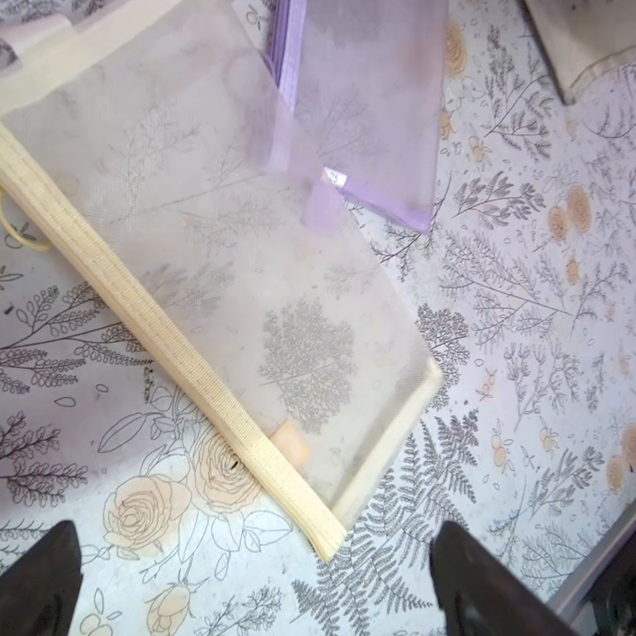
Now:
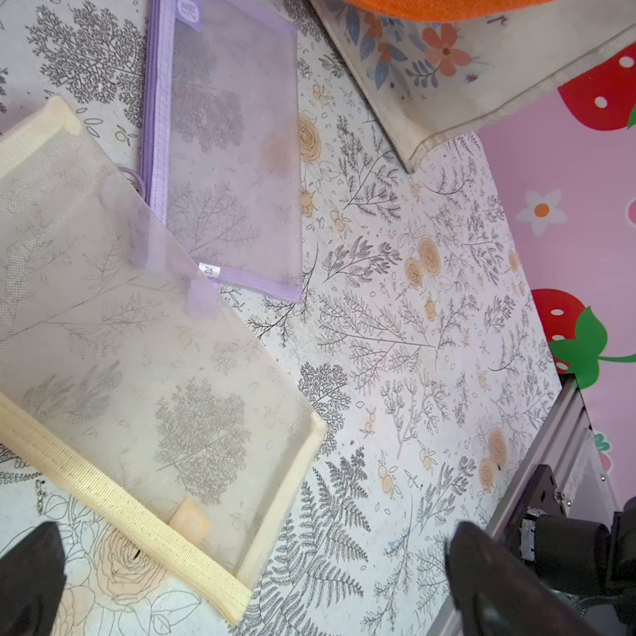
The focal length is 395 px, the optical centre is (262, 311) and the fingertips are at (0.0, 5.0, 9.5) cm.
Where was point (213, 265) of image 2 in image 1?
[339, 172]
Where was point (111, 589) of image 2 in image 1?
[207, 493]
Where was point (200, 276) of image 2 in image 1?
[324, 183]
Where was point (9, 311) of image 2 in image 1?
[130, 189]
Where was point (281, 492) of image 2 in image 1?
[385, 438]
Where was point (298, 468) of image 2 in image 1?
[407, 416]
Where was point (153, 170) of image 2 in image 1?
[285, 57]
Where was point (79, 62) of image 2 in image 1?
out of view
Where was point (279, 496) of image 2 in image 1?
[383, 442]
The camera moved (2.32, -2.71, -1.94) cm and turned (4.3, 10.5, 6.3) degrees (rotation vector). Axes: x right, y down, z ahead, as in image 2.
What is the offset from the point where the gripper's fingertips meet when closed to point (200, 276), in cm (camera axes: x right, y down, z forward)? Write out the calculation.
Match in image 1: (324, 183)
Lens distortion: small, but non-square pixels can throw off triangulation
Estimated depth ≈ 22.9 cm
Right of the camera = (x − centre x) × depth ÷ focal length = (200 − 262) × 22.9 ÷ 395 = -3.6 cm
Down from the camera = (y − centre y) × depth ÷ focal length = (276 − 311) × 22.9 ÷ 395 = -2.0 cm
From the fingertips = (right, down, depth) − fingertips = (-3.6, -2.0, 22.9) − (0.0, 5.0, 9.5) = (-3.6, -7.0, 13.4) cm
Would closing now pinch that exact spot? no
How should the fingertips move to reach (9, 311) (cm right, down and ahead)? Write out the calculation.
Match in image 1: (130, 189)
Lens distortion: small, but non-square pixels can throw off triangulation
Estimated depth ≈ 17.2 cm
Right of the camera = (x − centre x) × depth ÷ focal length = (9 − 262) × 17.2 ÷ 395 = -11.0 cm
Down from the camera = (y − centre y) × depth ÷ focal length = (311 − 311) × 17.2 ÷ 395 = 0.0 cm
From the fingertips = (right, down, depth) − fingertips = (-11.0, 0.0, 17.2) − (0.0, 5.0, 9.5) = (-11.0, -5.0, 7.7) cm
Would closing now pinch that exact spot? no
